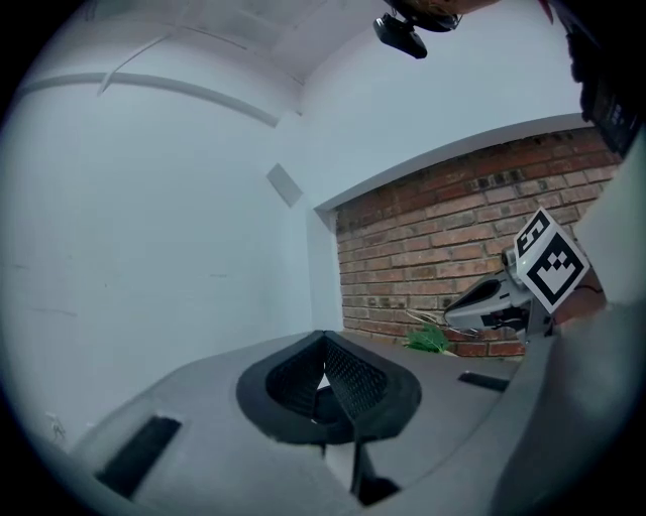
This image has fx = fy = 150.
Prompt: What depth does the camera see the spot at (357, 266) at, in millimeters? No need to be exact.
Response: 759 millimetres

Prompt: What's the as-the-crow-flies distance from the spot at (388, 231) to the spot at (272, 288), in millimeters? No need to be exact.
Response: 621 millimetres

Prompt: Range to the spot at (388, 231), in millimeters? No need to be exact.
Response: 654 millimetres

